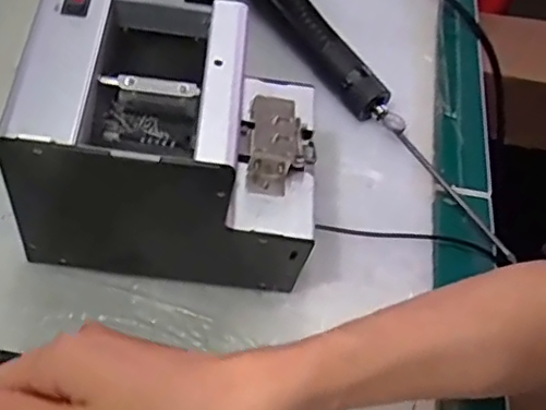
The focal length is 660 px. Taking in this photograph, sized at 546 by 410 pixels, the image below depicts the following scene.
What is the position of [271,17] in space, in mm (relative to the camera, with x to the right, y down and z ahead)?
(-1, -164, 578)

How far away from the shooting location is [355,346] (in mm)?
324

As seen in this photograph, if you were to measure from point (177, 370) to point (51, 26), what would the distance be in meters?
0.21

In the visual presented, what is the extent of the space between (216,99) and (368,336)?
150 mm

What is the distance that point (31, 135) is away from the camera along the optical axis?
322 millimetres

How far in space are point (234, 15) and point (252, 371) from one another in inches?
8.28

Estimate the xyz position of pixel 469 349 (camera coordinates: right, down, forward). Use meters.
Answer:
(0.097, 0.072, 0.342)

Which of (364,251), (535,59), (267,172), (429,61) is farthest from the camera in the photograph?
(535,59)

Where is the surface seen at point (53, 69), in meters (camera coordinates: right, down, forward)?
(-0.120, -0.074, 0.351)

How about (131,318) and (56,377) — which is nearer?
(56,377)

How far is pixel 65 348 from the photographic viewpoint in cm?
28.4

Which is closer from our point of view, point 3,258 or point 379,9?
point 3,258

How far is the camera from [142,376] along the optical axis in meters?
0.28

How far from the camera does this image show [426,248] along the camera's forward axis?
0.49 meters

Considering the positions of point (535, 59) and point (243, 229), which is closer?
point (243, 229)

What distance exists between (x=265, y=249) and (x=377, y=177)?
0.15 metres

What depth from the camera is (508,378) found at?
1.172ft

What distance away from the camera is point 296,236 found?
398mm

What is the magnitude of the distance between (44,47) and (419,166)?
0.30 meters

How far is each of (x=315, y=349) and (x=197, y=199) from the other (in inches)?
4.14

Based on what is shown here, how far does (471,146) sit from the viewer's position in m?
0.56

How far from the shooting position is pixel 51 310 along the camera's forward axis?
42.4 centimetres

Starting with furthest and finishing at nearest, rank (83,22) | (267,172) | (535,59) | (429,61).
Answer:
(535,59), (429,61), (267,172), (83,22)
